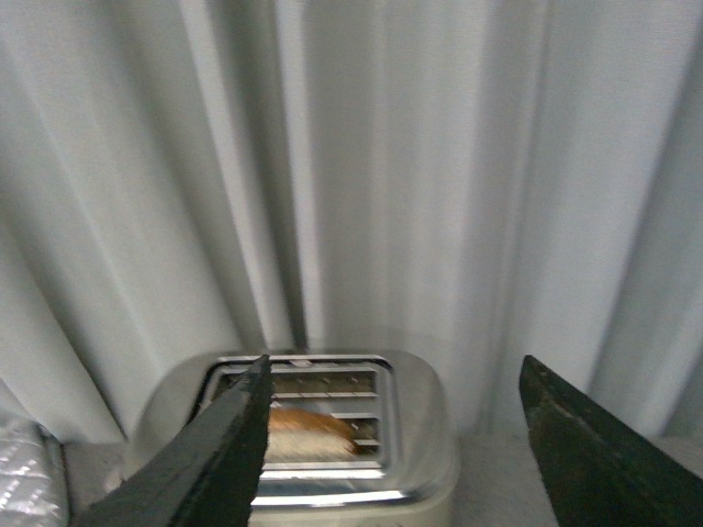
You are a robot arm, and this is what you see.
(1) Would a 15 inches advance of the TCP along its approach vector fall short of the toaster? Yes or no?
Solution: No.
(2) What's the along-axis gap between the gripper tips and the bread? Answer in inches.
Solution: 5.1 inches.
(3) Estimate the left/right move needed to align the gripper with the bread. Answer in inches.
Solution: Left: 1.6 inches.
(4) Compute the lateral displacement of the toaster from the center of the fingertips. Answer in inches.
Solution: Right: 1.9 inches.
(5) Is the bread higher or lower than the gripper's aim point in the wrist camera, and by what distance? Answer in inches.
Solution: Down: 7.2 inches.
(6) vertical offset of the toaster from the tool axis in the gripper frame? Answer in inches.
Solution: Down: 8.0 inches.
